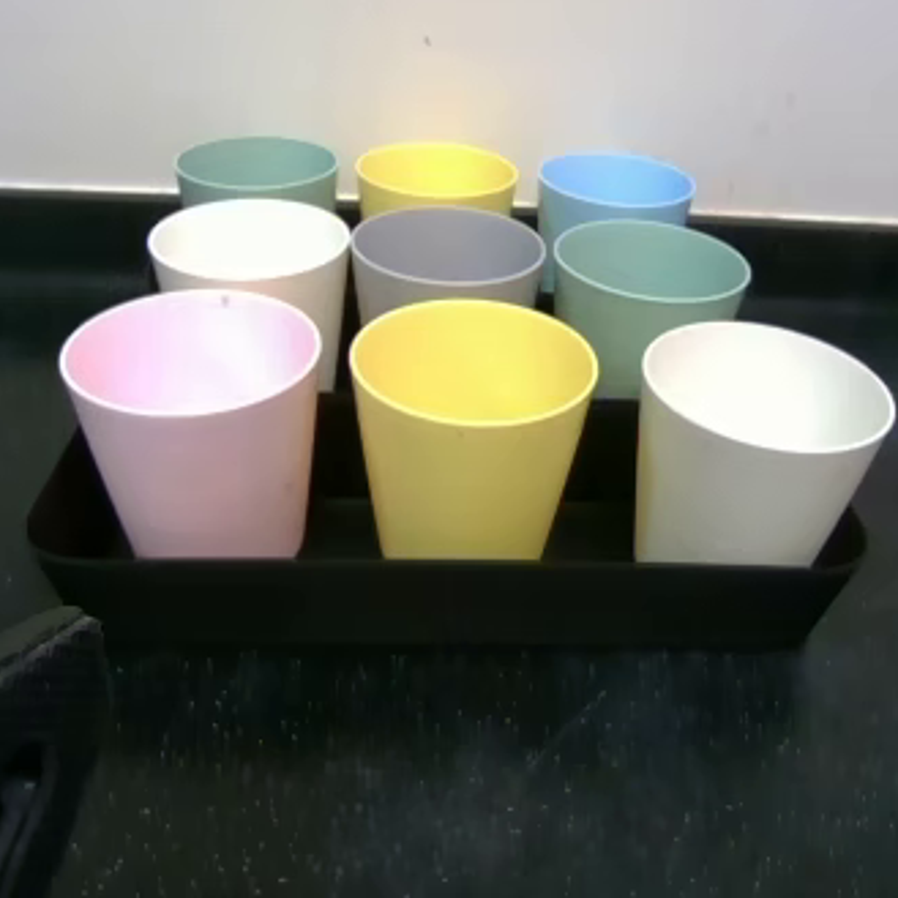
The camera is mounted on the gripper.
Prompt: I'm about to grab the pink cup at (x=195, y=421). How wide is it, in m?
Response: 0.066 m

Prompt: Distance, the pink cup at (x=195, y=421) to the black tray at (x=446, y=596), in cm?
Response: 9.1 cm

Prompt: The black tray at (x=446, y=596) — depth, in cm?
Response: 27.0 cm

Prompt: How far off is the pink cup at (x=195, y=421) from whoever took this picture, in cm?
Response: 23.6 cm

